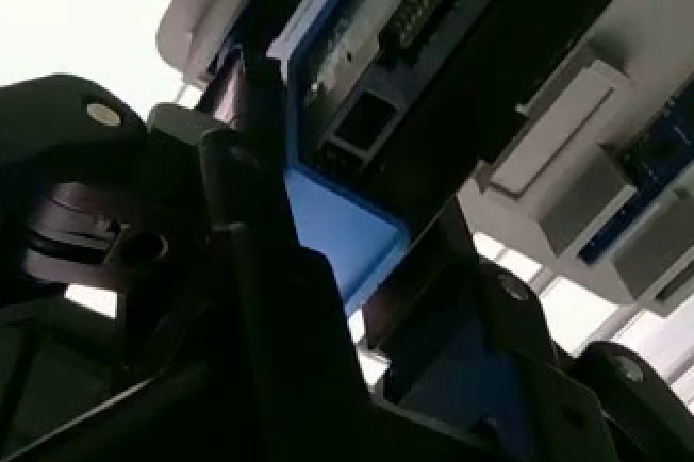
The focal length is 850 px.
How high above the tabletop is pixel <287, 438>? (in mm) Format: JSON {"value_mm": 214}
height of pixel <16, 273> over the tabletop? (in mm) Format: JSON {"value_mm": 181}
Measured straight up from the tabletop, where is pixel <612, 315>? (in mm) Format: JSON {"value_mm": 0}
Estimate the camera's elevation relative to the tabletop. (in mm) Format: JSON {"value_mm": 264}
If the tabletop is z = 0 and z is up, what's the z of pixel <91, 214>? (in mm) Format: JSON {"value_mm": 177}
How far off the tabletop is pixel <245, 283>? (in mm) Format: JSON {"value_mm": 195}
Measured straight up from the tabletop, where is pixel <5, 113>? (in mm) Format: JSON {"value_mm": 175}
